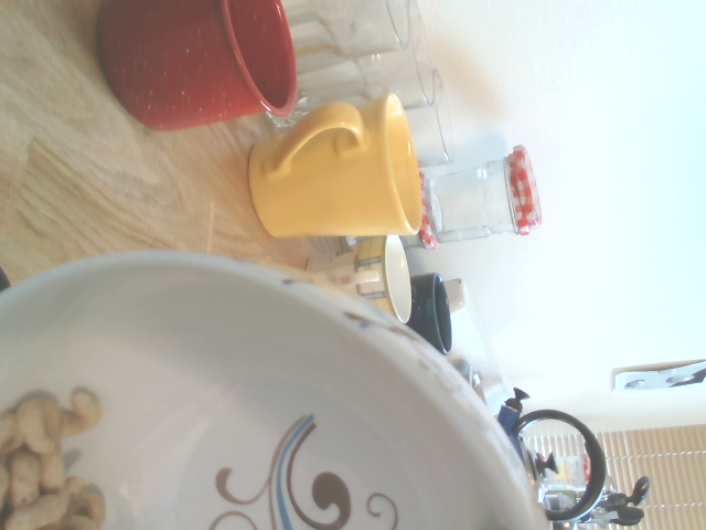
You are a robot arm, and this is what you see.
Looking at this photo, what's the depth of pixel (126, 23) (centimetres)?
Pixel (126, 23) lies at roughly 33.9 cm from the camera.
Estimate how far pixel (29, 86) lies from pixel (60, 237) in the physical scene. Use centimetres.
The estimated distance from pixel (29, 86) to pixel (60, 237) is 6.7 cm.
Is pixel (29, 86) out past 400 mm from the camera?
No
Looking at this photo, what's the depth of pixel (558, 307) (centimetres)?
Seen from the camera, pixel (558, 307) lies at a depth of 100.9 cm.
